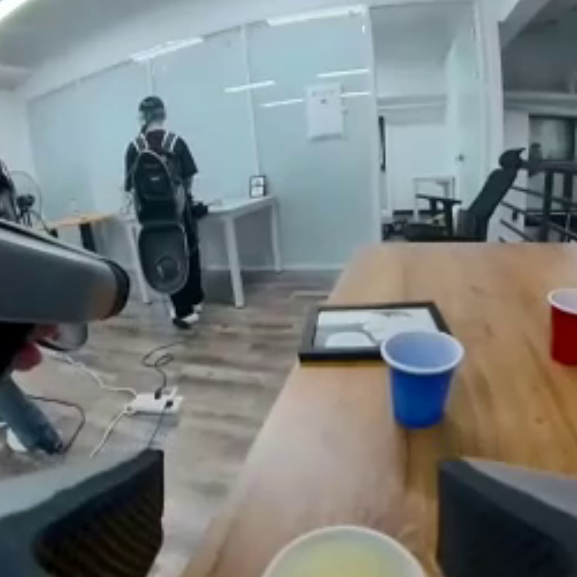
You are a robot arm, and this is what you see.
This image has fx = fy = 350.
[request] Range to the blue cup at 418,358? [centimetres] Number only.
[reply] 33.7
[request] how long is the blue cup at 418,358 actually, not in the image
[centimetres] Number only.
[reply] 9.3
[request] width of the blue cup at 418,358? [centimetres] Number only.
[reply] 5.8
